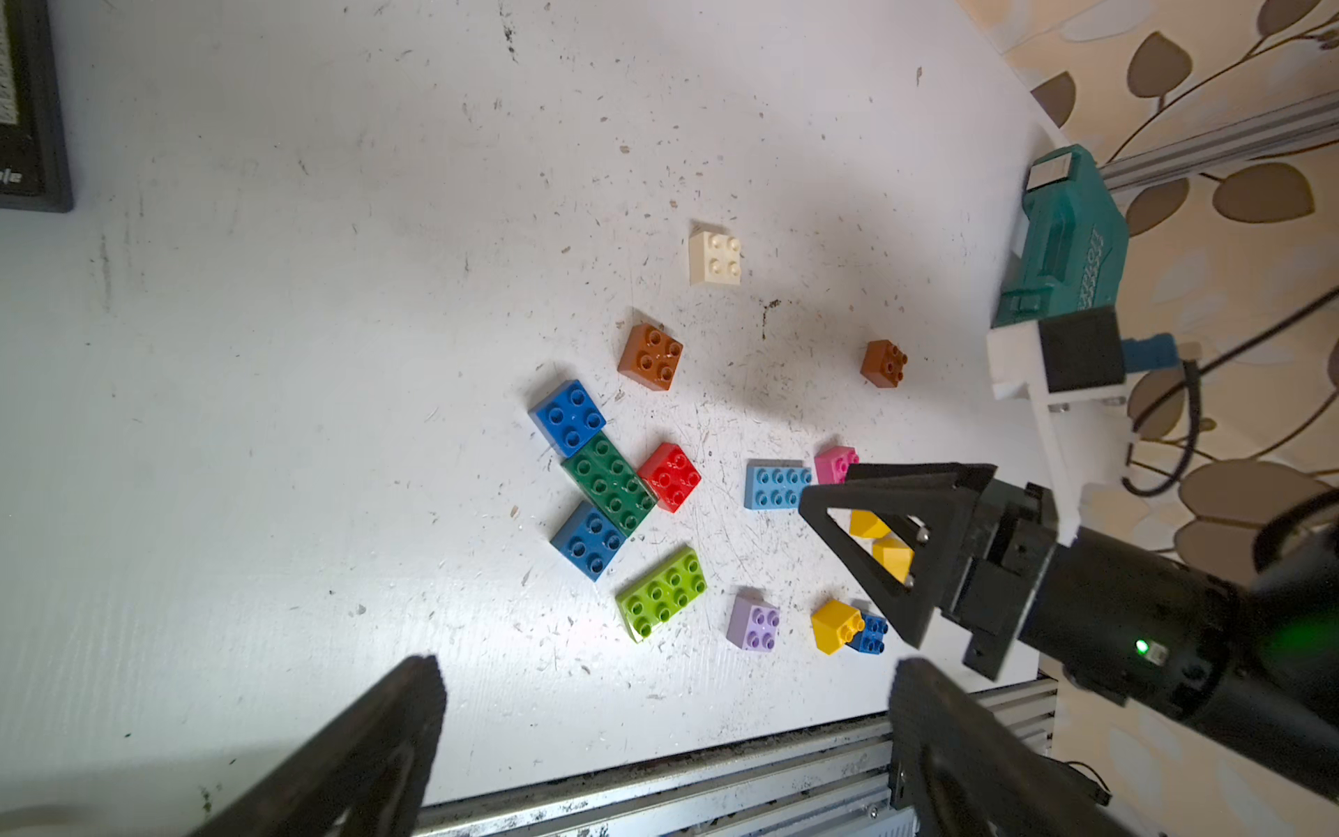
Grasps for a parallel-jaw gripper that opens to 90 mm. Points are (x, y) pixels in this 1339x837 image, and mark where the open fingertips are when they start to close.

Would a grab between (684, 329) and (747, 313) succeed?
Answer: No

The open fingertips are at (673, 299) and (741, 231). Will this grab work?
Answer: Yes

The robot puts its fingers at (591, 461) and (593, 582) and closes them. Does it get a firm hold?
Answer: No

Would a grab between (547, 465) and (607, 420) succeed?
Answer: Yes

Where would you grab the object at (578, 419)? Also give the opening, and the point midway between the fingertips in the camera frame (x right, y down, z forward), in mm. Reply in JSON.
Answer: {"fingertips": [[563, 493], [619, 432]], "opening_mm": 50, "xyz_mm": [-47, 26, 294]}

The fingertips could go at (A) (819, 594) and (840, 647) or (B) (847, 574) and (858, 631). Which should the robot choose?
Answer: A

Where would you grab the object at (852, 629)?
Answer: [[805, 649], [854, 596]]

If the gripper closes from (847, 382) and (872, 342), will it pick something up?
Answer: No

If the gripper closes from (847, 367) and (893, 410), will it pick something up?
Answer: No

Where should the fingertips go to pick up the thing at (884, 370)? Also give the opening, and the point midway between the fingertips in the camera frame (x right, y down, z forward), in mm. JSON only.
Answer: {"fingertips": [[875, 395], [881, 337]], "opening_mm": 52, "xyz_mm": [198, -46, 436]}

